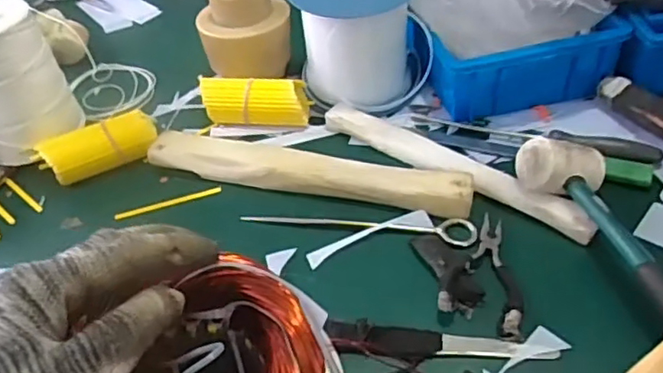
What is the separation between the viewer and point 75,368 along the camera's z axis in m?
0.229

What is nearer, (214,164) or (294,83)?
(214,164)

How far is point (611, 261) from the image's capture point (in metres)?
0.513

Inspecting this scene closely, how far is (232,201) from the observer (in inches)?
23.96

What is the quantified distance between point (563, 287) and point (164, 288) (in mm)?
353

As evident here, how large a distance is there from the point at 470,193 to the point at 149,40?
572mm

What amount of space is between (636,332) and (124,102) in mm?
606

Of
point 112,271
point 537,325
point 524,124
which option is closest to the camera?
point 112,271

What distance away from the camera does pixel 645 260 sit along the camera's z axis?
1.521ft

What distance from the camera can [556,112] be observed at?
660 millimetres

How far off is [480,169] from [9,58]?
0.474 m

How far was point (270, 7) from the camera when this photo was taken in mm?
700

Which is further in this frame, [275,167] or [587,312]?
[275,167]

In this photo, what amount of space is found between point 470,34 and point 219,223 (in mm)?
332

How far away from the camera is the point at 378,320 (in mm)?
494

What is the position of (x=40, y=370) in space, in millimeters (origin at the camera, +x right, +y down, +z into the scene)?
(-109, 69, 225)

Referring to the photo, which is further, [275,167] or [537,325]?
[275,167]

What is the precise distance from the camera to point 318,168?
1.941 ft

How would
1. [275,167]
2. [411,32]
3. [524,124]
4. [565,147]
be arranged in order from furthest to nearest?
[411,32], [524,124], [275,167], [565,147]

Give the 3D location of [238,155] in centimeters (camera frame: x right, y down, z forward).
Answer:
(-9.6, -3.2, 61.7)

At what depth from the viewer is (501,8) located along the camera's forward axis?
0.611 m

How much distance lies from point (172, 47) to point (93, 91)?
0.166m

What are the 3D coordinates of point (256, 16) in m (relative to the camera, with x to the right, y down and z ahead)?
(-0.087, -0.198, 0.695)
